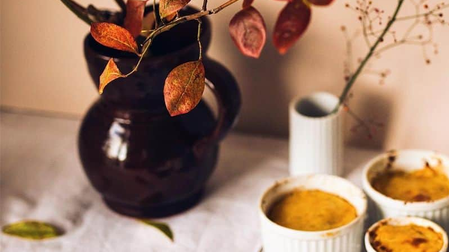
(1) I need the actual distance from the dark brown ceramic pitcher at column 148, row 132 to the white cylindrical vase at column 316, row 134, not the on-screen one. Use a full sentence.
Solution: The distance from the dark brown ceramic pitcher at column 148, row 132 to the white cylindrical vase at column 316, row 134 is 0.19 m.
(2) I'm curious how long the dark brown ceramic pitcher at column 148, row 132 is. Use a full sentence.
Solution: The estimate for the length of the dark brown ceramic pitcher at column 148, row 132 is 0.22 m.
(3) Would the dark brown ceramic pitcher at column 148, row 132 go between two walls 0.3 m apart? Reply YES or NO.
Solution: YES.
